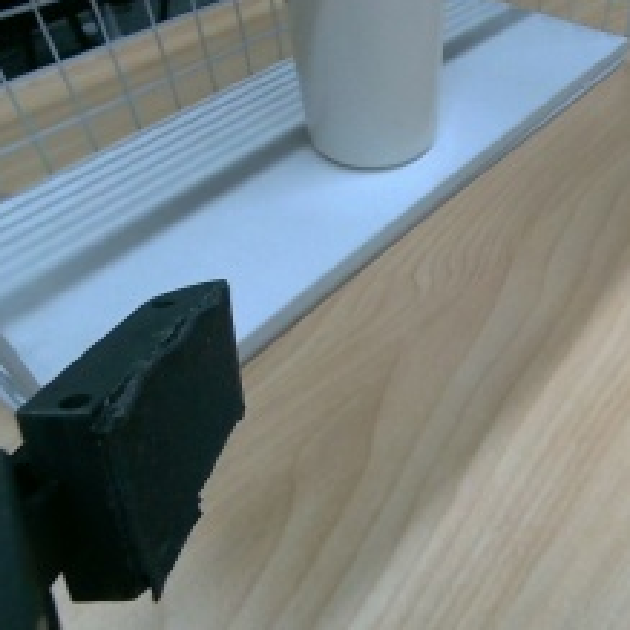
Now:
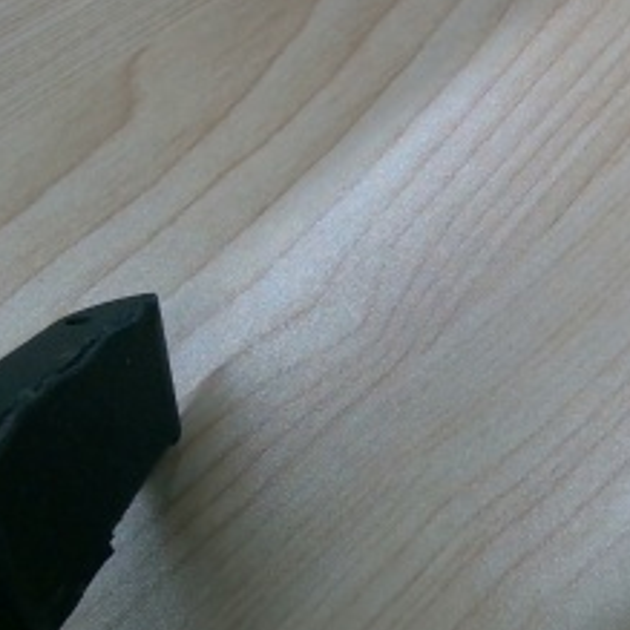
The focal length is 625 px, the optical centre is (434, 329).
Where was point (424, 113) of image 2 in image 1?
[358, 611]
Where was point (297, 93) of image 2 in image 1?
[273, 602]
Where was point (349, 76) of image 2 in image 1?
[308, 584]
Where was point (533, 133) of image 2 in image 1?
[430, 620]
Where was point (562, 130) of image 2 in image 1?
[449, 616]
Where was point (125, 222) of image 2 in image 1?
out of view
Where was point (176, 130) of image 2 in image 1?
out of view
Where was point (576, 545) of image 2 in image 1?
out of view
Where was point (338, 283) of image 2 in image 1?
out of view
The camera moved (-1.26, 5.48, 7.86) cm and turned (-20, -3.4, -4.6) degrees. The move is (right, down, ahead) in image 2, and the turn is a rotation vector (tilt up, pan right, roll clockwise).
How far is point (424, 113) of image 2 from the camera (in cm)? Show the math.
In image 1: (358, 611)
Lens distortion: small
Corrected for the turn = (358, 611) rotated by (20, 3.4, 4.6) degrees = (389, 370)
Disparity in y = 370 - 113 = 257 px
Pixels from centre = 370 - 329 = 41 px
Depth = (focal length × move down - pixels from centre × move ahead) / disparity = (625 × 5.48 - 41 × 7.86) / 257 = (3425 - 322.26) / 257 = 3102.74 / 257 = 12.1 cm
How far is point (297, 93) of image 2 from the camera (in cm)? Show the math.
In image 1: (273, 602)
Lens distortion: small
Corrected for the turn = (273, 602) rotated by (20, 3.4, 4.6) degrees = (312, 356)
Disparity in y = 356 - 93 = 263 px
Pixels from centre = 356 - 329 = 27 px
Depth = (focal length × move down - pixels from centre × move ahead) / disparity = (625 × 5.48 - 27 × 7.86) / 263 = (3425 - 212.22) / 263 = 3212.78 / 263 = 12.2 cm
